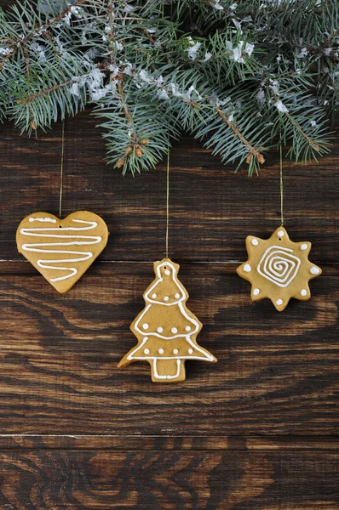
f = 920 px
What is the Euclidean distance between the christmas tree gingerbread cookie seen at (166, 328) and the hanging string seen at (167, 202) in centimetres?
Roughly 11.2 cm
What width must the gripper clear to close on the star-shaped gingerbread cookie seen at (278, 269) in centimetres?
Roughly 7.2 cm
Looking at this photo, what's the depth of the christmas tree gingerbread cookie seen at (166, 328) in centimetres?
Roughly 76.8 cm
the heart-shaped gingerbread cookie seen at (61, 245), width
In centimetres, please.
Roughly 7.5 cm
